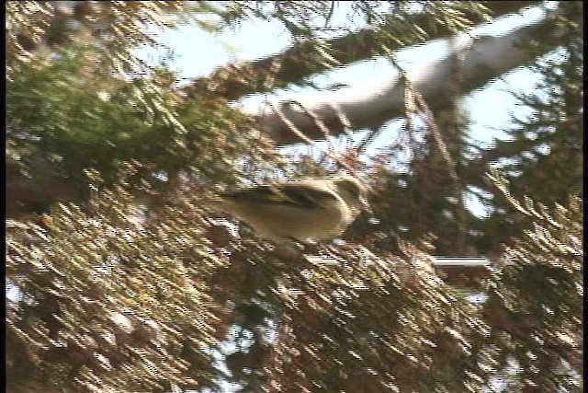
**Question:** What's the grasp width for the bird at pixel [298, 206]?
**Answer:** 47 millimetres

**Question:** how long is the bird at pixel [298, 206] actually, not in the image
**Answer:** 110 millimetres

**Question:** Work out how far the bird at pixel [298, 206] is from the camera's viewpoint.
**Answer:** 836 millimetres

